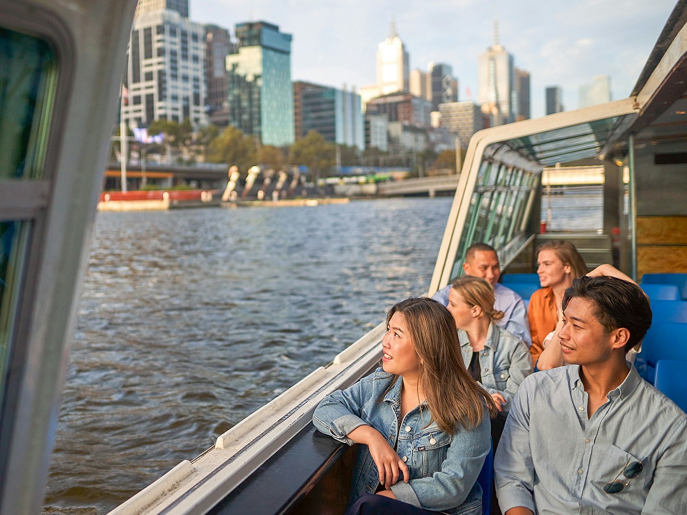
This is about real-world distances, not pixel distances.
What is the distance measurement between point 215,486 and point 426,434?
0.71 m

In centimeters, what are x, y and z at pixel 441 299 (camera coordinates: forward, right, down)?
(446, 63, 27)

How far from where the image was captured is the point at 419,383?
7.80ft

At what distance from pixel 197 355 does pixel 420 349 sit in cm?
1136

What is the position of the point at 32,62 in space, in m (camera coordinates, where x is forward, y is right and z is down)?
(1.09, -0.49, -0.31)

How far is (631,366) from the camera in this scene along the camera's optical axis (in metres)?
2.32

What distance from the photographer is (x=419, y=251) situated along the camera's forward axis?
34.0m

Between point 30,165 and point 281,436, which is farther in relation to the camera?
point 281,436

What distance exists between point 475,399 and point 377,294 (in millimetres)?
19212

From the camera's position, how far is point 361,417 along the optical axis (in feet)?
8.25

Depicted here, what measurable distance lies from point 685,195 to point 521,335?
5.80 m

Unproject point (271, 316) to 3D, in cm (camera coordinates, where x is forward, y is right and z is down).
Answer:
(1756, -182, 150)

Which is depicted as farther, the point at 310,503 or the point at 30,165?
the point at 310,503

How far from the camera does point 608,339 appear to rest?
7.52 feet

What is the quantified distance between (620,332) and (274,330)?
1359 cm

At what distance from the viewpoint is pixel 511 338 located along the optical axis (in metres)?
3.45

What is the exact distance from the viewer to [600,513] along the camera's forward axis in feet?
7.06

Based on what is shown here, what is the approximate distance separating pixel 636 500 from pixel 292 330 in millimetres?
13754

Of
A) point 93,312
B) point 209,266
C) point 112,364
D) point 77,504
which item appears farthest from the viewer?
point 209,266

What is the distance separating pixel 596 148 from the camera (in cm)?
887

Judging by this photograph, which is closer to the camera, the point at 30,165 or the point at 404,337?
the point at 30,165

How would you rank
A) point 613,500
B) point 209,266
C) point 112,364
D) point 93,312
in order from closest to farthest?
point 613,500 < point 112,364 < point 93,312 < point 209,266

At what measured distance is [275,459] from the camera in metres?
2.37
